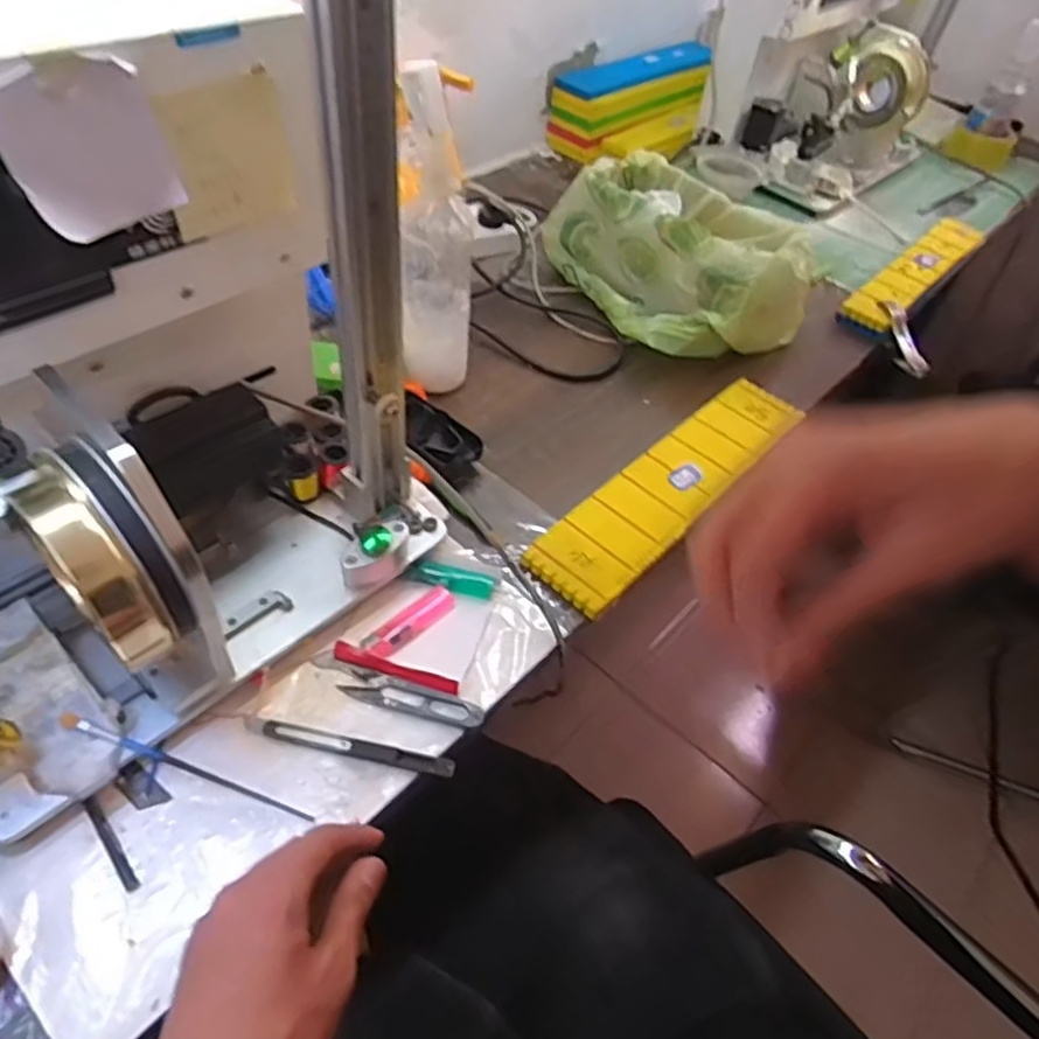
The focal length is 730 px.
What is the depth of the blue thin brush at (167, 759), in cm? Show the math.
Edge pixels: (60, 717), (315, 821)
Actual size across the line of sight ≈ 17.1 cm
Size in the image = √((315 − 60)² + (821 − 717)²) = 275 px
Depth = focal length × actual size / size in the image = 730 × 17.1 / 275 = 45.4 cm
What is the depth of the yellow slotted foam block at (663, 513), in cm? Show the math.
Edge pixels: (554, 589), (767, 391)
Actual size across the line of sight ≈ 26.2 cm
Size in the image = √((767 − 554)² + (589 − 391)²) = 291 px
Depth = focal length × actual size / size in the image = 730 × 26.2 / 291 = 65.7 cm
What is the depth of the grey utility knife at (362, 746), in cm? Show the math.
Edge pixels: (244, 723), (455, 771)
Actual size across the line of sight ≈ 14.3 cm
Size in the image = √((455 − 244)² + (771 − 723)²) = 216 px
Depth = focal length × actual size / size in the image = 730 × 14.3 / 216 = 48.3 cm
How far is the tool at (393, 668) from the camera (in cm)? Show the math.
Edge pixels: (319, 654), (458, 683)
Actual size across the line of sight ≈ 10.1 cm
Size in the image = √((458 − 319)² + (683 − 654)²) = 142 px
Depth = focal length × actual size / size in the image = 730 × 10.1 / 142 = 51.9 cm
